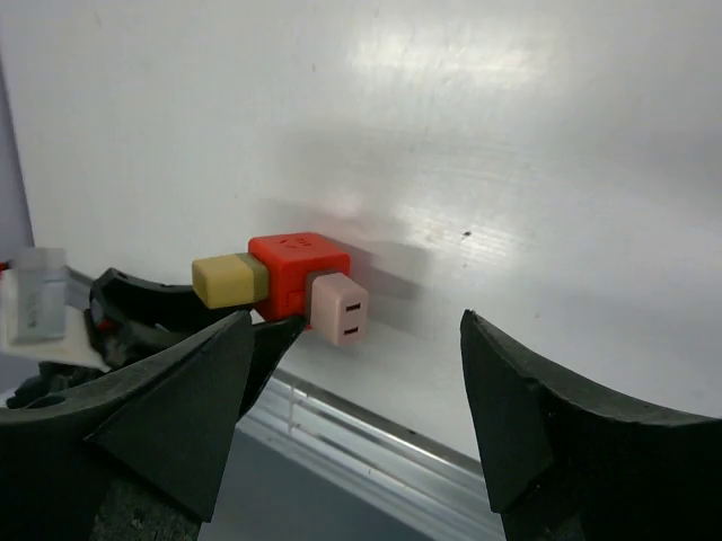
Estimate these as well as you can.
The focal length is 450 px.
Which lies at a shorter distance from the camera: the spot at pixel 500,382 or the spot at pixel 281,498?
The spot at pixel 500,382.
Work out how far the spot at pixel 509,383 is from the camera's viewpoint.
3.8 inches.
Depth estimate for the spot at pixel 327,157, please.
13.9 inches.
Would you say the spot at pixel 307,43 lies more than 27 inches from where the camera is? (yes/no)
No.
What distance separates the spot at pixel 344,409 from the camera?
16.4 inches.
